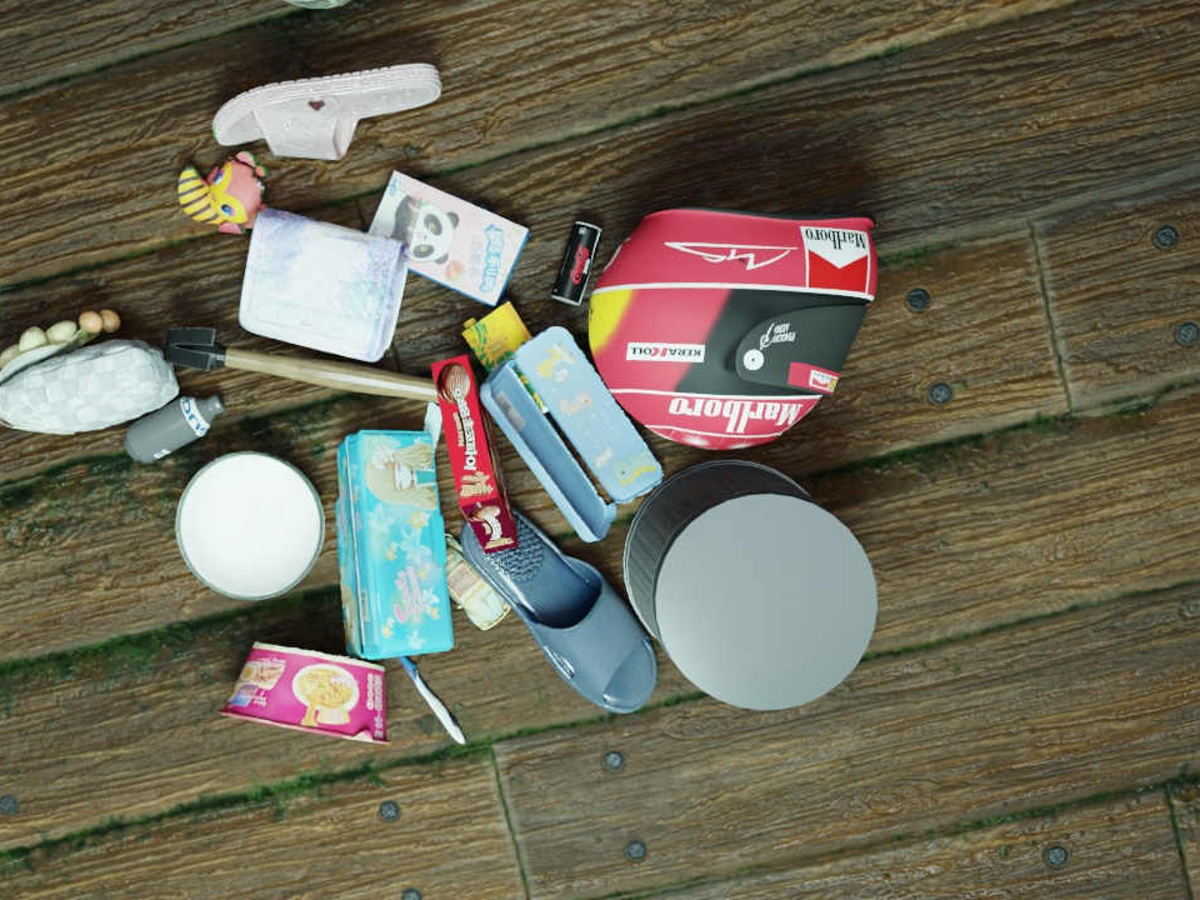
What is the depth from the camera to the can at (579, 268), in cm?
118.3
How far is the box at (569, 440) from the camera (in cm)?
115.9
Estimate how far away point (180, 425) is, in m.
1.19
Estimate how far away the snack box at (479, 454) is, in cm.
112.3
